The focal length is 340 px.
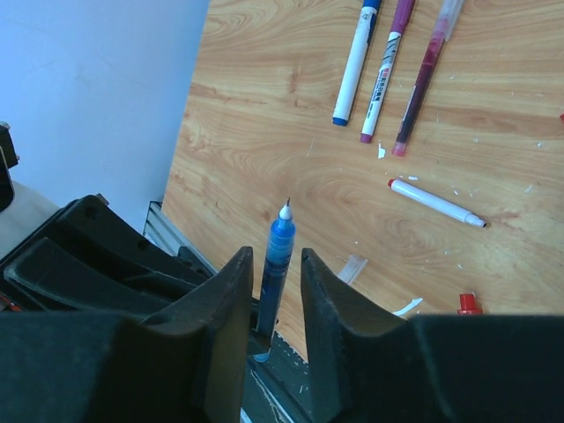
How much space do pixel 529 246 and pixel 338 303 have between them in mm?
196

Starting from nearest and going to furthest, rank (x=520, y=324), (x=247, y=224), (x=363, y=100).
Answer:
1. (x=520, y=324)
2. (x=363, y=100)
3. (x=247, y=224)

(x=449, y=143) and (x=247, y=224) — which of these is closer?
(x=449, y=143)

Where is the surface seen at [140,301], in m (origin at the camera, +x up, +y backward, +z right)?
(-0.045, -0.166, -0.067)

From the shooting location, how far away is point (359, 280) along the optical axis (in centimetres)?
31.6

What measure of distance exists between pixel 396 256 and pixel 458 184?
0.076m

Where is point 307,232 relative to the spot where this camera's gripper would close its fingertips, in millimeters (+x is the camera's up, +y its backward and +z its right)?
(-5, -225, 37)

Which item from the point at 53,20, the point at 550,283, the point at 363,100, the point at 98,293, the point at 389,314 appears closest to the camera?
the point at 389,314

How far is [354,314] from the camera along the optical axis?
0.079 m

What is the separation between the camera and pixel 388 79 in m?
0.310

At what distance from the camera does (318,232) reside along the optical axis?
362 millimetres

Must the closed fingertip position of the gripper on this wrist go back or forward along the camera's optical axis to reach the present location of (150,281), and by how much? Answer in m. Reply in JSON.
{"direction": "forward", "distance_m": 0.031}

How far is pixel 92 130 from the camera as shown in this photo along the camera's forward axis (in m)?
0.647

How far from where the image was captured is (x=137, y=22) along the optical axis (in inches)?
24.76

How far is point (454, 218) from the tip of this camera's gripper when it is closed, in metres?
0.170

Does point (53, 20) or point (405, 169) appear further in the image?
point (53, 20)

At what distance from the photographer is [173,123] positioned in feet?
2.386

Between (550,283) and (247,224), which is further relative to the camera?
(247,224)

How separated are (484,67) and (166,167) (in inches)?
25.29

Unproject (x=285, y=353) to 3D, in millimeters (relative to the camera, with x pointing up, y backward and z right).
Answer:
(-161, -381, 6)

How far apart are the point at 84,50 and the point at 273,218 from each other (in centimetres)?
47.9

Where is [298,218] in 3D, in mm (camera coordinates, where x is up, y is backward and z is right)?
(-10, -388, 21)

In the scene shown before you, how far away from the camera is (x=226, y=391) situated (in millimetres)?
75

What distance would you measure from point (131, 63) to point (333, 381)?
721mm

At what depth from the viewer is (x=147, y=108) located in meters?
0.688

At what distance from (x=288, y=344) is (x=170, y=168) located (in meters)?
0.514

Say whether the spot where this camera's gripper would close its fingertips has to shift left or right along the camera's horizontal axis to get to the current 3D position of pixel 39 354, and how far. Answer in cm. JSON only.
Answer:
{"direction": "left", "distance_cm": 1.6}
